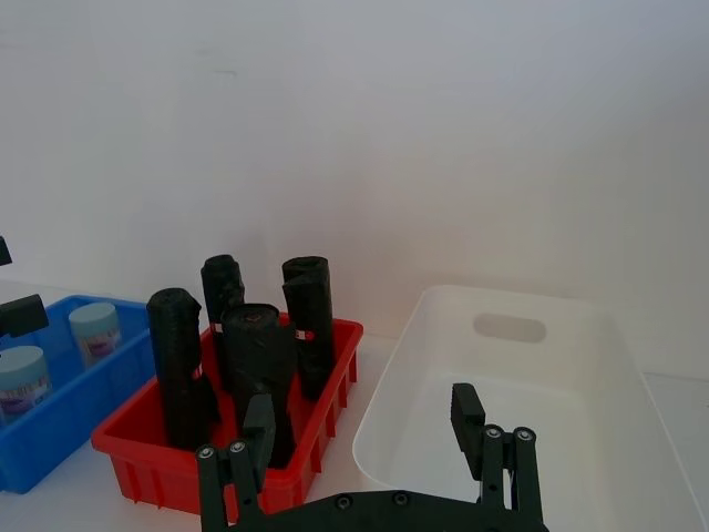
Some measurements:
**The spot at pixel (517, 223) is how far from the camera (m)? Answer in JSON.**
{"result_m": 0.512}

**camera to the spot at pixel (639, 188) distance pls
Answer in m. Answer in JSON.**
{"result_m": 0.460}

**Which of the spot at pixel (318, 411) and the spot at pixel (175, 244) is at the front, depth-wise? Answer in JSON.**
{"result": "spot at pixel (318, 411)"}

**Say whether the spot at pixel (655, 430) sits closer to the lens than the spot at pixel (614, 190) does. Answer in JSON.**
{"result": true}

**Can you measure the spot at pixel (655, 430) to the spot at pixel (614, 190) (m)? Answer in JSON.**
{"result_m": 0.266}

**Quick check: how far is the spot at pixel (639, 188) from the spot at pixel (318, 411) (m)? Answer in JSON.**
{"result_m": 0.403}

